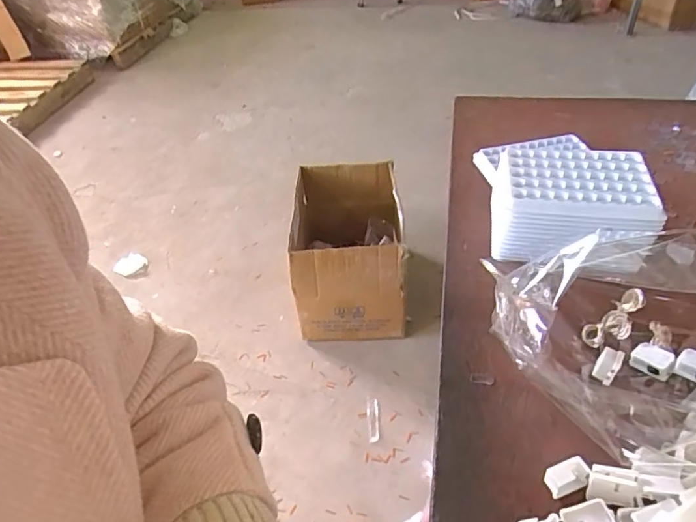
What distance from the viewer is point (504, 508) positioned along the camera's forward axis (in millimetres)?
317

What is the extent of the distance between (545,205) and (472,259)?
0.277ft

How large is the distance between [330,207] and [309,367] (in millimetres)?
466

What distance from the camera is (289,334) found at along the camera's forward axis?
4.428 ft

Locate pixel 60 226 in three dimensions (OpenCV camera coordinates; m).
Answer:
(-0.137, -0.016, 0.235)

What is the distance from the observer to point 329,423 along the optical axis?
1.162 metres

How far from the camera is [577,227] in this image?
421 mm

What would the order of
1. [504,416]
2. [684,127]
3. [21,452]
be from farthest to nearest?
[684,127]
[504,416]
[21,452]

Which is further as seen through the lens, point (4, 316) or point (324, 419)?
point (324, 419)

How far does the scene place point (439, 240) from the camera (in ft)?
5.602

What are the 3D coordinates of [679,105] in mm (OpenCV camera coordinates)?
(443, -207, 656)

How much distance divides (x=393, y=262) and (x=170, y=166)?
1.287 metres

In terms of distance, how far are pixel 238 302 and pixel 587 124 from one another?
1050 mm

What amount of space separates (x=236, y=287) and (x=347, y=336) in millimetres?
386

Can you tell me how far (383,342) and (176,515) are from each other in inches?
41.71

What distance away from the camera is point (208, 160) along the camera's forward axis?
201.2 centimetres

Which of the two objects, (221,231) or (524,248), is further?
(221,231)

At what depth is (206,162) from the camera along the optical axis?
2010 millimetres

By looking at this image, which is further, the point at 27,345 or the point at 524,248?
the point at 524,248

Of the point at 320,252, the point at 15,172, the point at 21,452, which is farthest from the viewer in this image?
the point at 320,252

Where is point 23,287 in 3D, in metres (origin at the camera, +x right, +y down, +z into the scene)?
(-0.136, 0.011, 0.207)

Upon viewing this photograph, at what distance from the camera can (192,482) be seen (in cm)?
26.9

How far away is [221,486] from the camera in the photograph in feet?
0.890
